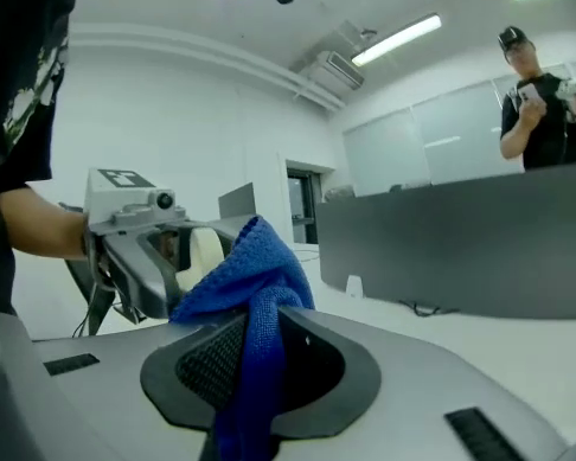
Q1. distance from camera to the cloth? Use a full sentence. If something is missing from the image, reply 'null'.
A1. From where the picture was taken, the cloth is about 0.09 m away.

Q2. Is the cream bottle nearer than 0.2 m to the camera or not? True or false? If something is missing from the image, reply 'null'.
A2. null

